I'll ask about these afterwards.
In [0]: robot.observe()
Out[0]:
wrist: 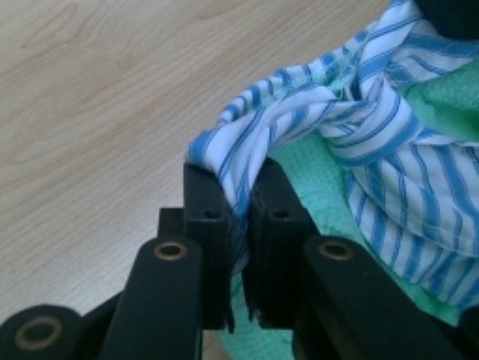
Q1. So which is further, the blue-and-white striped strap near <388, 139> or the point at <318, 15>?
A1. point at <318, 15>

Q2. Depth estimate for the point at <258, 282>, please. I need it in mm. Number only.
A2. 80

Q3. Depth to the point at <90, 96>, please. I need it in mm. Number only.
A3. 182

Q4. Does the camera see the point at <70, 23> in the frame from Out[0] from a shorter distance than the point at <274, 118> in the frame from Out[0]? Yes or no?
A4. no

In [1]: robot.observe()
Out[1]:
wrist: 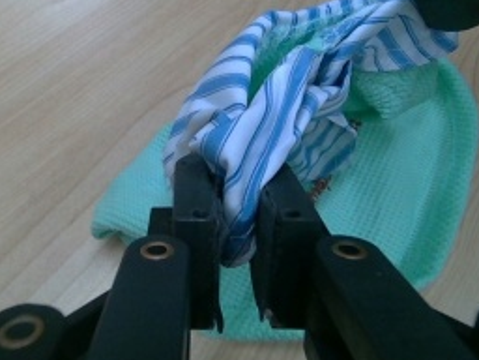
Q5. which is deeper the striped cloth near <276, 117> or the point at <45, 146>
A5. point at <45, 146>

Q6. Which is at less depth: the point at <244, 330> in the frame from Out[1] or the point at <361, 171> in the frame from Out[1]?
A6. point at <244, 330> in the frame from Out[1]

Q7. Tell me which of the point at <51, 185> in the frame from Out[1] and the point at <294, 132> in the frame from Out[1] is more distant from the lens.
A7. point at <51, 185> in the frame from Out[1]

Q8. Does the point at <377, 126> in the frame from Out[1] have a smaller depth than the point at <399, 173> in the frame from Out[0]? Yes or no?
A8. no

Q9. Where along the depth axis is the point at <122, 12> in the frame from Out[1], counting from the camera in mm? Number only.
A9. 231

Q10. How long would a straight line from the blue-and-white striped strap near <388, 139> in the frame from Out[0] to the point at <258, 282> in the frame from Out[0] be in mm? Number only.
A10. 49

